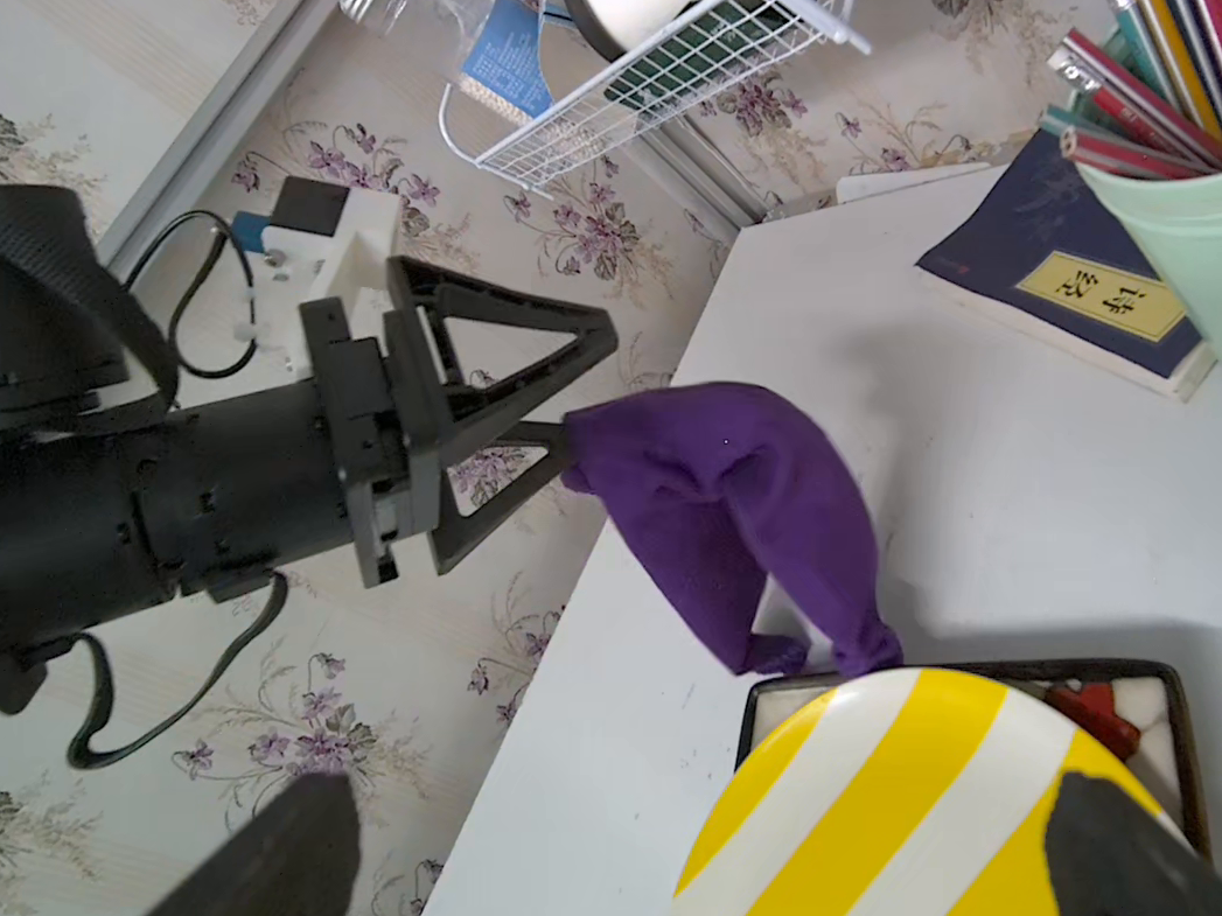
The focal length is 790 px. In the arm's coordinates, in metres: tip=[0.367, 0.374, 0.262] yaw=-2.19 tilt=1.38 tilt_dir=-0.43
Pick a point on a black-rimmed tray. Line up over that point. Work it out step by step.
Black-rimmed tray: pixel (1178, 717)
Going straight down, the gripper lands: below the picture
Error right in the picture ≈ 0.003 m
Error up in the picture ≈ 0.091 m
Picture right, in the arm's axes = (cos(yaw), sin(yaw)) = (cos(-2.19), sin(-2.19)) = (-0.580, -0.814)
Picture up, in the arm's axes = (-sin(yaw), cos(yaw)) = (0.814, -0.580)
Move = error right · picture right + error up · picture up = 0.003 · (-0.580, -0.814) + 0.091 · (0.814, -0.580) = (0.072, -0.055) m
Goal = tip + move = (0.367, 0.374) + (0.072, -0.055) = (0.439, 0.319) m
Length of the move = √(0.072² + (-0.055)²) = 0.091 m
Lined up already (within 0.02 m)? 0.091 ≥ 0.02, so no
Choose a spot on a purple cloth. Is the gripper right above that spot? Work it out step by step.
Purple cloth: pixel (724, 498)
Going straight down, the gripper lands: below the picture
Error right in the picture ≈ -0.118 m
Error up in the picture ≈ 0.195 m
Picture right, in the arm's axes = (cos(yaw), sin(yaw)) = (cos(-2.19), sin(-2.19)) = (-0.580, -0.814)
Picture up, in the arm's axes = (-sin(yaw), cos(yaw)) = (0.814, -0.580)
Move = error right · picture right + error up · picture up = -0.118 · (-0.580, -0.814) + 0.195 · (0.814, -0.580) = (0.227, -0.017) m
Goal = tip + move = (0.367, 0.374) + (0.227, -0.017) = (0.594, 0.357) m
Length of the move = √(0.227² + (-0.017)²) = 0.228 m
Lined up (within 0.02 m)? 0.228 ≥ 0.02, so no
